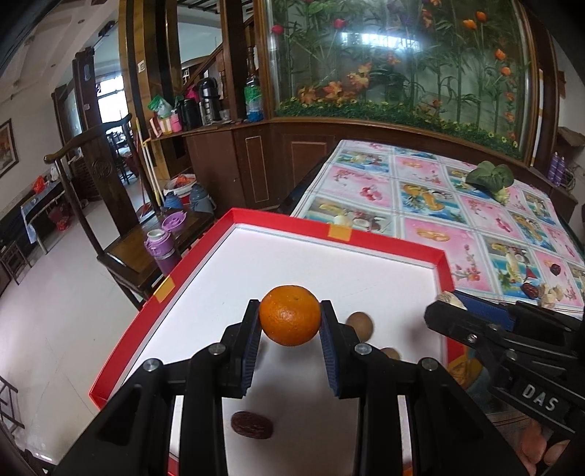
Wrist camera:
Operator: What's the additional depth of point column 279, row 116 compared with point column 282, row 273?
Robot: 105.0 cm
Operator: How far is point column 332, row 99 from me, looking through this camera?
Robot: 111.6 cm
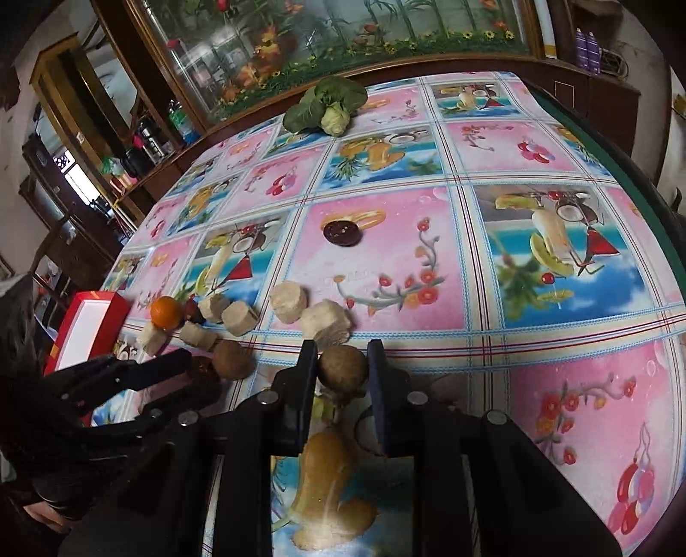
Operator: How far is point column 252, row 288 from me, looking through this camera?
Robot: 20.3 cm
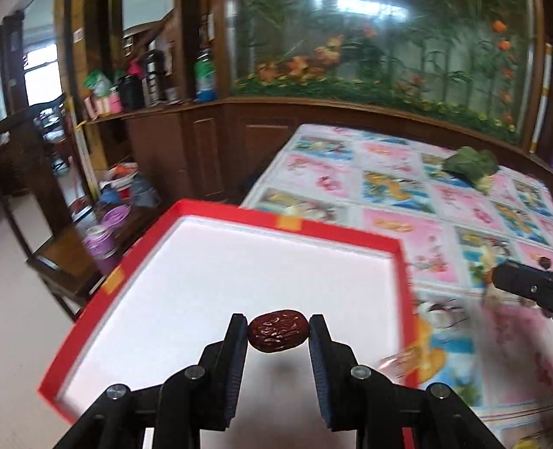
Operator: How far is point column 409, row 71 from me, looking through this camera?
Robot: 110.8 cm
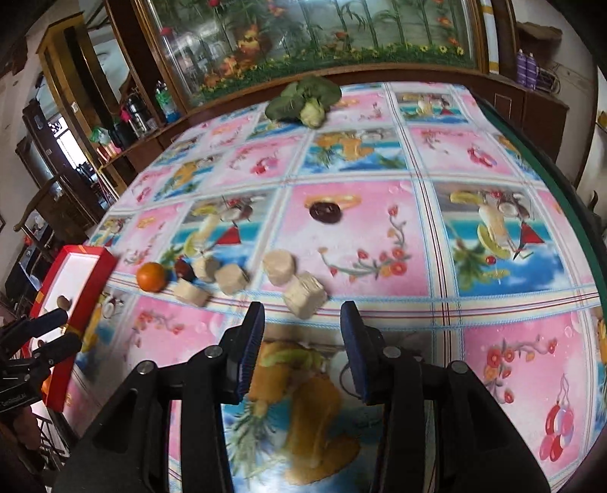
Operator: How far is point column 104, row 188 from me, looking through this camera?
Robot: 157.9 cm
